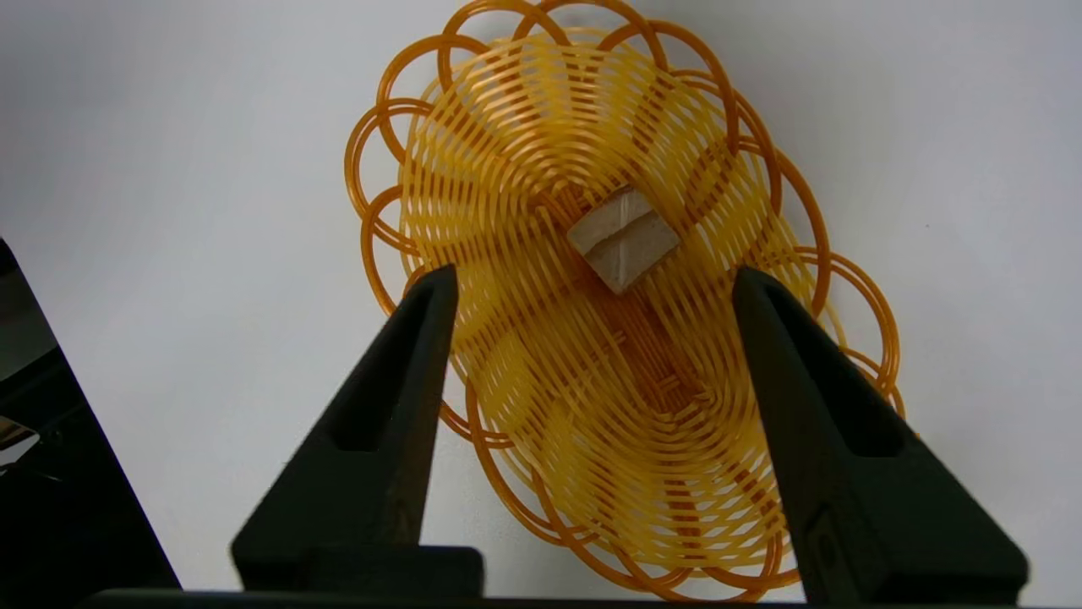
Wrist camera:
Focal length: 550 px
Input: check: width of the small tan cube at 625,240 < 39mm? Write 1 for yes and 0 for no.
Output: 1
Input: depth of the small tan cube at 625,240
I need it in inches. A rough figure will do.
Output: 7in
